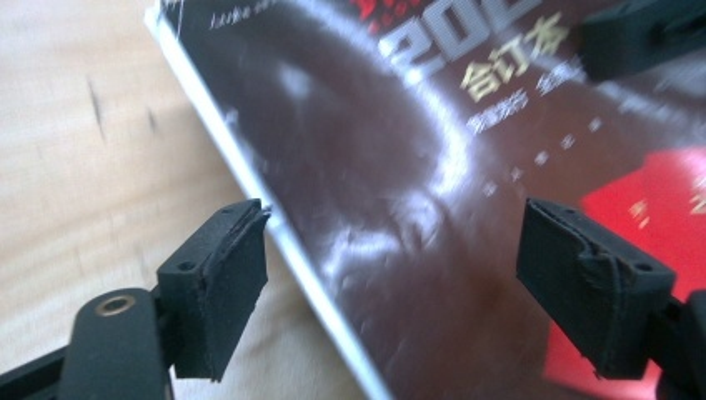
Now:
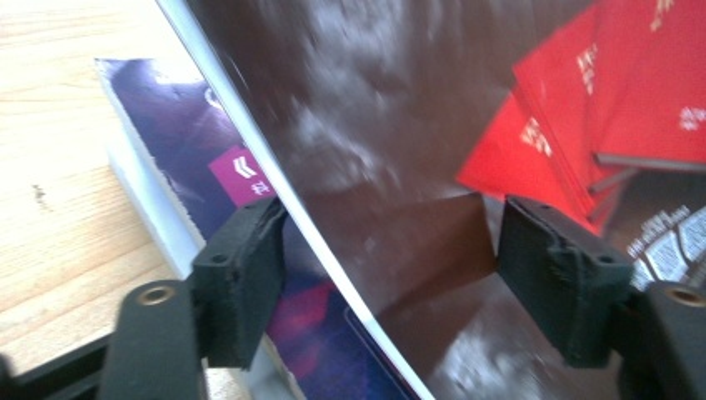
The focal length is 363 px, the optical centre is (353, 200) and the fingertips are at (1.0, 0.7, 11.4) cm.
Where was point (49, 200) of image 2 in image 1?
[159, 126]
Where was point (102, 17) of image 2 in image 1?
out of view
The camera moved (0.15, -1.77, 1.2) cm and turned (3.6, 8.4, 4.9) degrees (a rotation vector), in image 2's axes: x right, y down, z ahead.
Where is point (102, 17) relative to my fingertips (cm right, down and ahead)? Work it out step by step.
In image 1: out of view, so can't triangulate
Estimated depth ≈ 21.5 cm
Right of the camera ≈ -15.1 cm
Down from the camera ≈ -11.0 cm
Offset = (right, down, depth) - fingertips = (-15.1, -11.0, 21.5) - (1.0, 0.7, 11.4) = (-16.1, -11.7, 10.1) cm
Is that point where the fingertips would close? no
